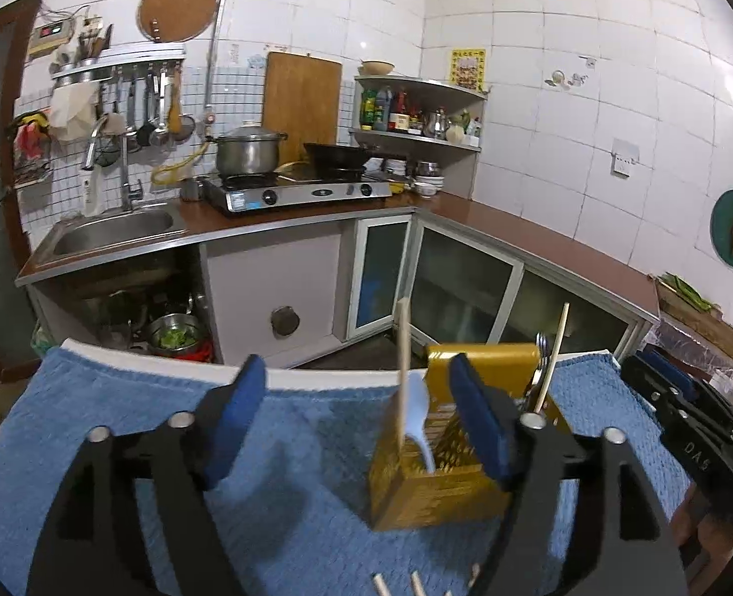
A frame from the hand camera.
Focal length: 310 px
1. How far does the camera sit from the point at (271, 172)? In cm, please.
103.4 centimetres
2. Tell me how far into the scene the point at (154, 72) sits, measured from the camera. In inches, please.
29.4 inches
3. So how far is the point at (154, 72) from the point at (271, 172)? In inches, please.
27.1 inches
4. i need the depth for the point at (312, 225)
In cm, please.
110.5 centimetres
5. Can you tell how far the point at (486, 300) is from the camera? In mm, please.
1200 millimetres
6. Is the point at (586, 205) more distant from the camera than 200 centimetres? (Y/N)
N
